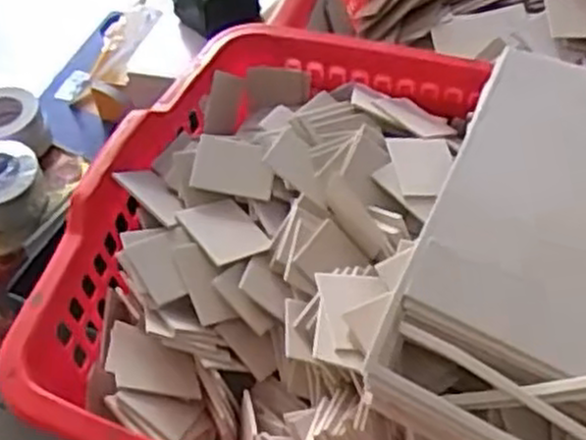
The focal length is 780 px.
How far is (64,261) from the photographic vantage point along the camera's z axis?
1.571ft

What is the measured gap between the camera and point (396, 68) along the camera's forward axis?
59.1cm

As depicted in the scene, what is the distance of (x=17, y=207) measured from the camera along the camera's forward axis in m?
1.25

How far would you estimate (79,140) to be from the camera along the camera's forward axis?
164.1 centimetres

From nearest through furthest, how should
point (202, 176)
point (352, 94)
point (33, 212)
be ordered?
1. point (202, 176)
2. point (352, 94)
3. point (33, 212)

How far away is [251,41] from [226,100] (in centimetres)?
5.3

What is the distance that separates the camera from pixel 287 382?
476 mm

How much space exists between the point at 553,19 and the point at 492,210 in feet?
1.19

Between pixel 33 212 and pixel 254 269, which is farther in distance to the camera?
pixel 33 212

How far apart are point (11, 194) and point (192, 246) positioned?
79.8 centimetres

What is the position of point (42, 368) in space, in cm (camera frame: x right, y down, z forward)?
(-14.4, 8.5, 44.9)

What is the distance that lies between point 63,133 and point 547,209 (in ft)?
4.52

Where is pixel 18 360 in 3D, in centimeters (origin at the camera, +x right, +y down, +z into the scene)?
(-15.1, 7.7, 43.0)

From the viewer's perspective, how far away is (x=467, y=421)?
364 millimetres

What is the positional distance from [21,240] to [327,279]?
2.968ft

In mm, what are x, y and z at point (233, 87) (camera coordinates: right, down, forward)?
(-47, -103, 608)

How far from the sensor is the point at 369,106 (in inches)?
22.28

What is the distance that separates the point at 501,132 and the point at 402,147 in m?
0.10

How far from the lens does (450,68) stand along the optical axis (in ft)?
1.90

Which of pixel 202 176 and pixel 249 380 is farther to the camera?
pixel 202 176

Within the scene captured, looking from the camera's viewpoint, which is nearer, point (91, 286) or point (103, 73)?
point (91, 286)

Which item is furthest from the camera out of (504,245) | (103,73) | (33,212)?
(103,73)

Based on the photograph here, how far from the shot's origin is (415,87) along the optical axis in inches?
23.59
